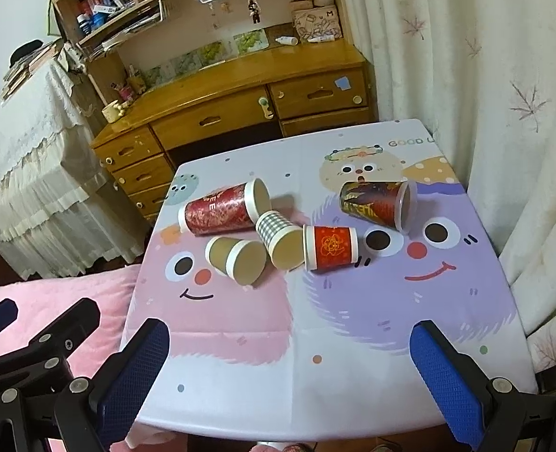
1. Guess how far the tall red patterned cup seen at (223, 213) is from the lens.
It's 58 centimetres away.
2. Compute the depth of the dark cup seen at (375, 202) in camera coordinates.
Around 50 centimetres.
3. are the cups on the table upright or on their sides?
The cups are lying on their sides.
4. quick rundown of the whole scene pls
Several patterned cups are scattered on a white table printed with colorful cartoon faces. Behind it is a wooden cabinet with drawers and assorted items on top, with pale curtains on both sides. Blue gripper fingers on black hardware show at the lower edges.
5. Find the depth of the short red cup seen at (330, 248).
48 centimetres from the camera.
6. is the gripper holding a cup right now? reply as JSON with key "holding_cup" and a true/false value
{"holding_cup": false}
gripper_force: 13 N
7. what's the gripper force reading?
13 N
